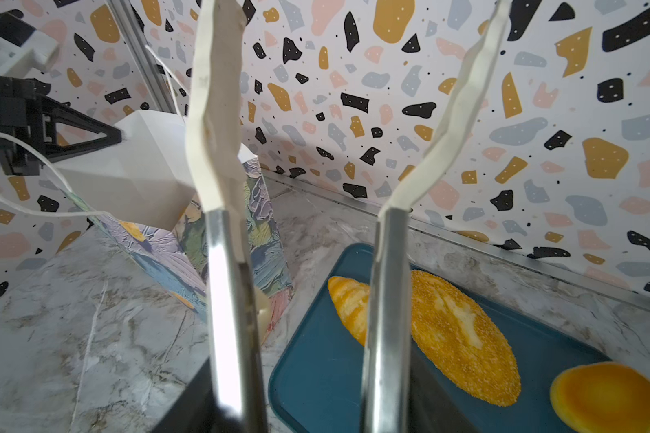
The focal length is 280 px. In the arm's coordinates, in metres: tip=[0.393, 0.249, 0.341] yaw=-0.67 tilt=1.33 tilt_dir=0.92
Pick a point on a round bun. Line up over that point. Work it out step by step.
Round bun: pixel (610, 396)
Going straight down, the gripper lands: below the picture
Error right in the picture ≈ 0.291 m
Error up in the picture ≈ 0.043 m
Picture right, in the arm's axes = (cos(yaw), sin(yaw)) = (cos(-0.67), sin(-0.67)) = (0.784, -0.621)
Picture up, in the arm's axes = (-sin(yaw), cos(yaw)) = (0.621, 0.784)
Move = error right * picture right + error up * picture up = 0.291 * (0.784, -0.621) + 0.043 * (0.621, 0.784) = (0.255, -0.147) m
Target = tip + move = (0.393, 0.249) + (0.255, -0.147) = (0.648, 0.102) m
Distance to move = sqrt(0.255^2 + (-0.147)^2) = 0.294 m
Lined up to begin with (within 0.02 m)? 0.294 >= 0.02, so no
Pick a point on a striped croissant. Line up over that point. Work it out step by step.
Striped croissant: pixel (347, 308)
Going straight down, the gripper lands: below the picture
Error right in the picture ≈ 0.028 m
Error up in the picture ≈ 0.150 m
Picture right, in the arm's axes = (cos(yaw), sin(yaw)) = (cos(-0.67), sin(-0.67)) = (0.784, -0.621)
Picture up, in the arm's axes = (-sin(yaw), cos(yaw)) = (0.621, 0.784)
Move = error right * picture right + error up * picture up = 0.028 * (0.784, -0.621) + 0.150 * (0.621, 0.784) = (0.115, 0.100) m
Target = tip + move = (0.393, 0.249) + (0.115, 0.100) = (0.508, 0.349) m
Distance to move = sqrt(0.115^2 + 0.100^2) = 0.152 m
Lined up to begin with (within 0.02 m)? 0.152 >= 0.02, so no
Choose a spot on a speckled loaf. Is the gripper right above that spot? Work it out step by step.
Speckled loaf: pixel (461, 329)
Going straight down, the gripper lands: below the picture
Error right in the picture ≈ 0.162 m
Error up in the picture ≈ 0.108 m
Picture right, in the arm's axes = (cos(yaw), sin(yaw)) = (cos(-0.67), sin(-0.67)) = (0.784, -0.621)
Picture up, in the arm's axes = (-sin(yaw), cos(yaw)) = (0.621, 0.784)
Move = error right * picture right + error up * picture up = 0.162 * (0.784, -0.621) + 0.108 * (0.621, 0.784) = (0.194, -0.016) m
Target = tip + move = (0.393, 0.249) + (0.194, -0.016) = (0.587, 0.233) m
Distance to move = sqrt(0.194^2 + (-0.016)^2) = 0.195 m
Lined up (within 0.02 m)? 0.195 >= 0.02, so no
